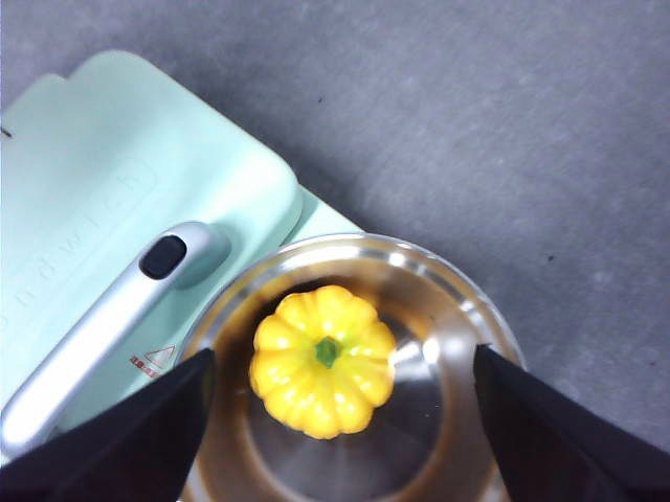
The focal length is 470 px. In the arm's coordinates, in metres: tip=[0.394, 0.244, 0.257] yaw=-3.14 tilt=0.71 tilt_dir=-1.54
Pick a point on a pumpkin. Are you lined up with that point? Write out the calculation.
Pumpkin: at (322, 359)
Going straight down, the gripper lands at: (348, 389)
Offset right in the image ≈ -0.013 m
Offset up in the image ≈ 0.014 m
Image right, in the arm's axes = (cos(yaw), sin(yaw)) = (cos(-3.14), sin(-3.14)) = (-1.000, -0.002)
Image up, in the arm's axes = (-sin(yaw), cos(yaw)) = (0.002, -1.000)
Move = offset right · image right + offset up · image up = -0.013 · (-1.000, -0.002) + 0.014 · (0.002, -1.000) = (0.013, -0.014) m
New position = tip + move = (0.394, 0.244) + (0.013, -0.014) = (0.407, 0.230) m
Length of the move = √(0.013² + (-0.014)²) = 0.019 m
Lined up (within 0.02 m)? 0.019 < 0.02, so yes
